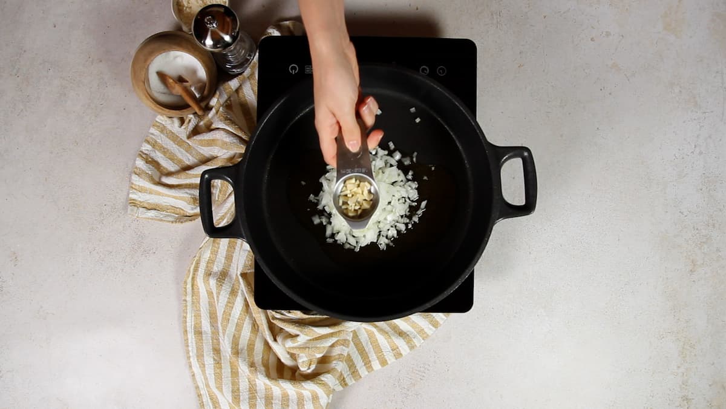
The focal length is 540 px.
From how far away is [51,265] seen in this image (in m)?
1.00

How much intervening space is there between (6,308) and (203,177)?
544 millimetres

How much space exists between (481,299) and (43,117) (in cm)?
88

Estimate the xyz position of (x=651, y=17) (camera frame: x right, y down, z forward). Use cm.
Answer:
(53, -34, 100)

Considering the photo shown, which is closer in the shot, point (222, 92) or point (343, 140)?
point (343, 140)

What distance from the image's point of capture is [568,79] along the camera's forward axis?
99cm

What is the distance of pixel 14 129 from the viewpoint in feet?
3.34

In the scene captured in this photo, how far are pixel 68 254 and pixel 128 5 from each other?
473 mm

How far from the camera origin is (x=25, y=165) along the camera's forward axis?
3.34 feet

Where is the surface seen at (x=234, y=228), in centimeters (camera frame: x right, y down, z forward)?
(-19, 4, 79)

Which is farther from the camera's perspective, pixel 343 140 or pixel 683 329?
pixel 683 329

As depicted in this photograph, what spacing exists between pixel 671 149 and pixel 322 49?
29.2 inches

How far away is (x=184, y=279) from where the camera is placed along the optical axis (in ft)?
3.16

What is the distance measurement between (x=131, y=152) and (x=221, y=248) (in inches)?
10.0

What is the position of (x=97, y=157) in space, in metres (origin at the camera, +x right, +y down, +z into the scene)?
(-0.49, -0.09, 1.01)

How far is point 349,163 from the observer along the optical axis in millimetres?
715

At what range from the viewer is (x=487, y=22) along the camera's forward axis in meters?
0.99

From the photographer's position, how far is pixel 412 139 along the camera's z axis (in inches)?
34.5

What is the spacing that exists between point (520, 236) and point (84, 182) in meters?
0.80

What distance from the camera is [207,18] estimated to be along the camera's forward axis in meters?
0.89

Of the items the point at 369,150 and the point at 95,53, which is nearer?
the point at 369,150
